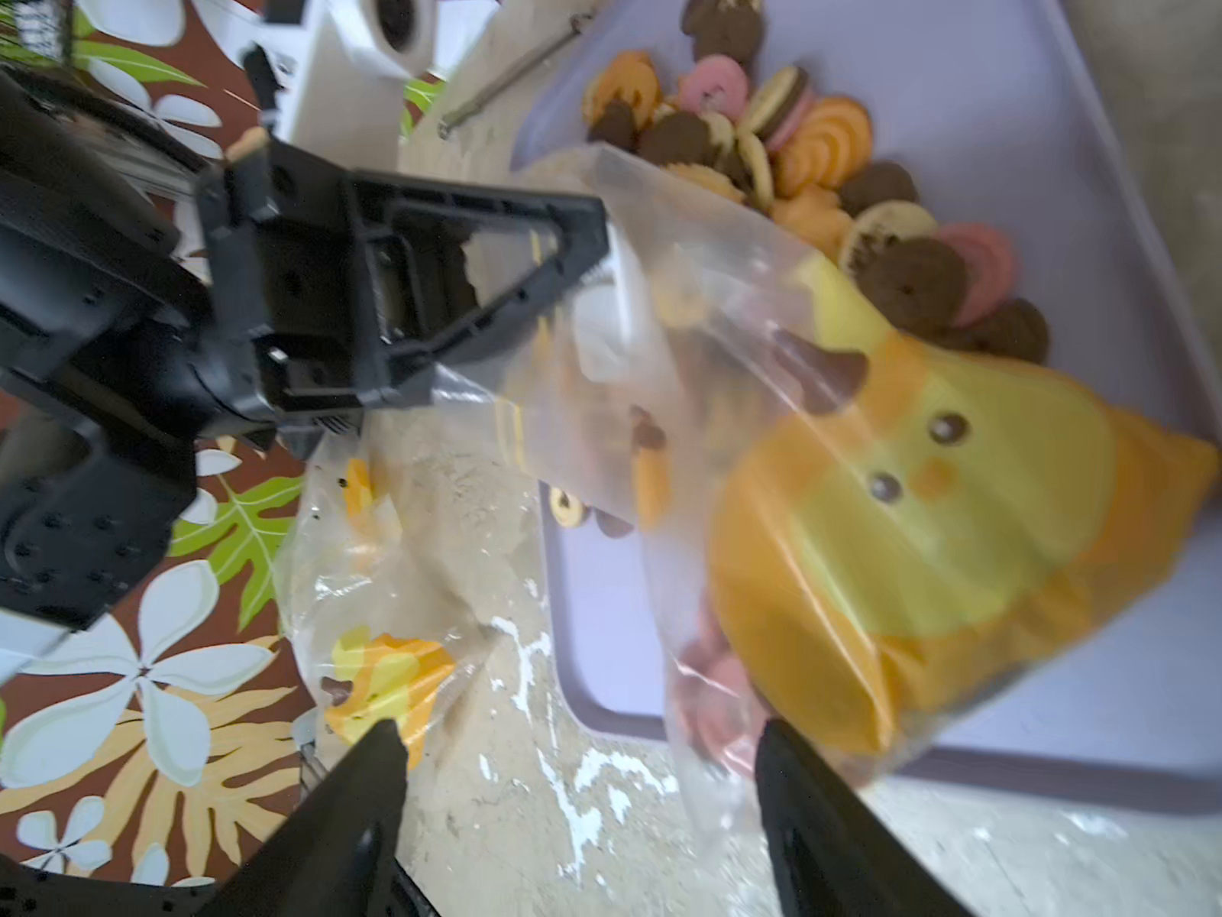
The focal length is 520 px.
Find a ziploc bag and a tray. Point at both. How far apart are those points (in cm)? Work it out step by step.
Ziploc bag: at (903, 510), depth ≈ 12.0 cm
Tray: at (1168, 717), depth ≈ 13.0 cm
Gap across the image ≈ 8.9 cm
Depth gap = 13.0 − 12.0 = 1.0 cm
Distance = √(gap across the image² + depth gap²) = √(8.9² + 1.0²) = 9.0 cm
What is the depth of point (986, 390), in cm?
11.7
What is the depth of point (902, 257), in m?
0.17
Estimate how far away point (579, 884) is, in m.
0.29
